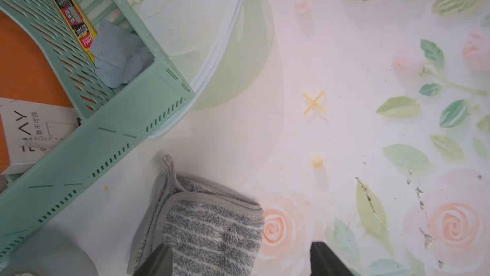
The gripper's remaining advance to be level with the grey striped cloth located at column 212, row 228 is 9.9 cm.
To be in line with the grey striped cloth located at column 212, row 228, the fingertips should slide 3.3 cm left.
